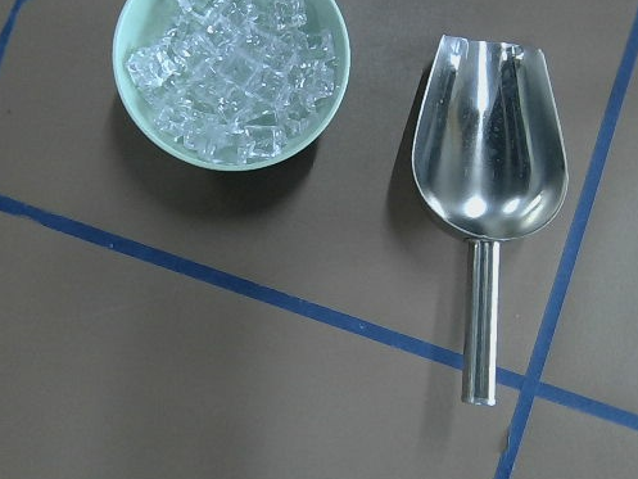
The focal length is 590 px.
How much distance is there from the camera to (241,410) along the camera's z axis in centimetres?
38.2

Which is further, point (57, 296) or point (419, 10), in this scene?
point (419, 10)

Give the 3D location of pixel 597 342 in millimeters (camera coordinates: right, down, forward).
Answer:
(187, 69, 398)

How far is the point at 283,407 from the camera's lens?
0.384 meters

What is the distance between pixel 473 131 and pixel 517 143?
0.097ft

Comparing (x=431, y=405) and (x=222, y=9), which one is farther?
(x=431, y=405)

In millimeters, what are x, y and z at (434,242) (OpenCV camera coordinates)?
(77, 2, 397)

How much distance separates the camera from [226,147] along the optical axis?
350 millimetres

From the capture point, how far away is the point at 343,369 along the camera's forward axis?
0.387m

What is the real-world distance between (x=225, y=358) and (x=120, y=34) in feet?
0.676

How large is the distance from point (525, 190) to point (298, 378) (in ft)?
0.612

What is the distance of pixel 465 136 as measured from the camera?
37.7cm

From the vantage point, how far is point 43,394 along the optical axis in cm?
37.6

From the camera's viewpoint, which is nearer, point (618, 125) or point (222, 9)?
point (222, 9)

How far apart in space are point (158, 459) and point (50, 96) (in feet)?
0.794

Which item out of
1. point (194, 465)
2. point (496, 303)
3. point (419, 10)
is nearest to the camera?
point (496, 303)

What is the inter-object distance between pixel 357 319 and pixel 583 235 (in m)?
0.165

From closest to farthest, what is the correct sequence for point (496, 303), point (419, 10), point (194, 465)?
point (496, 303), point (194, 465), point (419, 10)

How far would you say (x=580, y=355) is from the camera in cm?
39.7

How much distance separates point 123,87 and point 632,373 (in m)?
0.372

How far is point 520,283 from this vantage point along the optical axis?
39.8 centimetres

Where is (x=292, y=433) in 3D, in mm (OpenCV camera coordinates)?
(-17, 123, 383)

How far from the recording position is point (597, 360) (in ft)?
1.304
